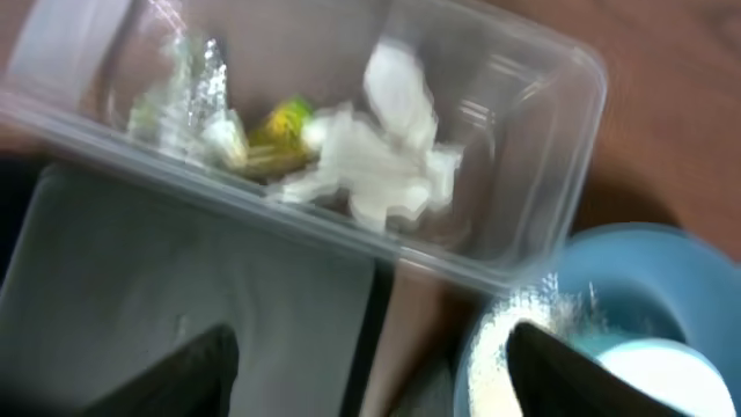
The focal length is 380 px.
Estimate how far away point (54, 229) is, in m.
0.269
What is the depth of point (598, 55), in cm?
30.0
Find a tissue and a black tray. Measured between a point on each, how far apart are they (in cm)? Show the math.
Tissue: at (382, 162), depth ~ 28.1 cm
Black tray: at (174, 289), depth ~ 27.0 cm
Offset in the image plane ~ 17.6 cm
Depth offset = 28.1 - 27.0 = 1.1 cm
Straight-line distance = sqrt(offset in the image plane**2 + depth offset**2) = sqrt(17.6**2 + 1.1**2) = 17.6 cm
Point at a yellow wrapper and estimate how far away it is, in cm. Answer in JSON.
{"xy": [284, 122], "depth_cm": 27.4}
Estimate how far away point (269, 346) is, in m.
0.270
